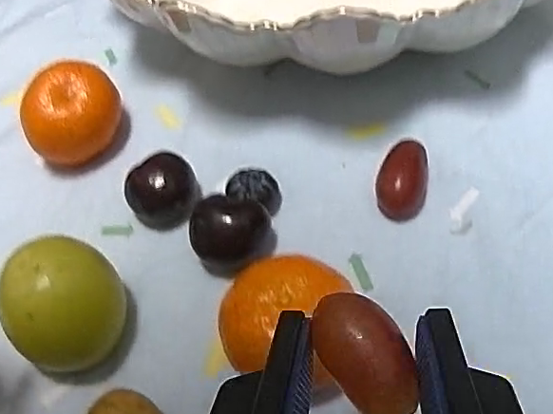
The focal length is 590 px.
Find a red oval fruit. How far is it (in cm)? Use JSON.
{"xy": [367, 368], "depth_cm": 10.8}
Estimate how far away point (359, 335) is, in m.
0.112
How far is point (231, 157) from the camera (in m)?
0.248
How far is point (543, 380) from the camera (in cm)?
18.2
